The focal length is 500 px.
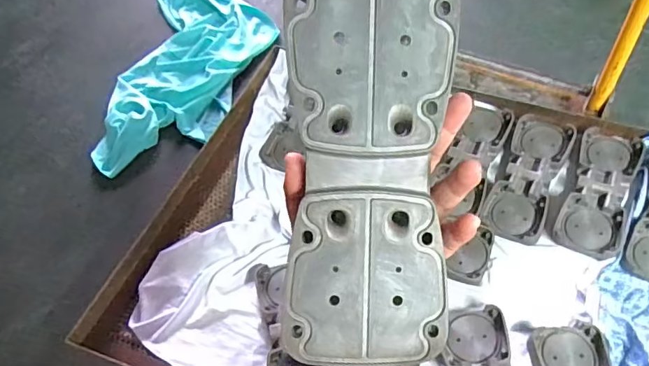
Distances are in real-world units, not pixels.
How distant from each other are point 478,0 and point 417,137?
3.675ft

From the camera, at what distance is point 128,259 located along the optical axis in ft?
2.765

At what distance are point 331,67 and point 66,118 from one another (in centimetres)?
127.8

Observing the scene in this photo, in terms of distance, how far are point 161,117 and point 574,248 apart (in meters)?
0.942

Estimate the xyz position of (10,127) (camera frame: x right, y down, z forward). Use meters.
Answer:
(-0.780, -0.135, 1.361)

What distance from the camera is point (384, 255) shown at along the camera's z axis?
0.980ft

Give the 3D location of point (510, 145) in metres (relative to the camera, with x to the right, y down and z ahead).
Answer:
(0.340, -0.069, 0.885)

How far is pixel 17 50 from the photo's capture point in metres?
1.489

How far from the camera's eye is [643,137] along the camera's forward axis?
81.9 centimetres

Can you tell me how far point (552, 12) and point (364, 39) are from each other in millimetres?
1135

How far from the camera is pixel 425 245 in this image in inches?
11.65

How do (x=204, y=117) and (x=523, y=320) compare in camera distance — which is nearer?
(x=523, y=320)

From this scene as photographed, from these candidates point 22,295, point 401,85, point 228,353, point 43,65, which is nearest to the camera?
point 401,85

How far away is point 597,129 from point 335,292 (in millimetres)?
751

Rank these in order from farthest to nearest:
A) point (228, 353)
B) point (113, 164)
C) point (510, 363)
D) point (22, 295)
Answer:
point (113, 164), point (22, 295), point (228, 353), point (510, 363)

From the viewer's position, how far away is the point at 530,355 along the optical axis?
0.663m

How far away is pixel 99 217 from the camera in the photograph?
3.677ft

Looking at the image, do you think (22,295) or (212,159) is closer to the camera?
(212,159)

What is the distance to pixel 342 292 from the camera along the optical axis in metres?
0.299

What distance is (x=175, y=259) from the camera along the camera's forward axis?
0.859 meters

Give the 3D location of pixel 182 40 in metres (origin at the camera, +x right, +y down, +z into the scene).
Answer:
(-0.361, -0.368, 1.371)

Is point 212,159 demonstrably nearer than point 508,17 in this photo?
Yes

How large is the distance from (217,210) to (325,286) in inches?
25.29
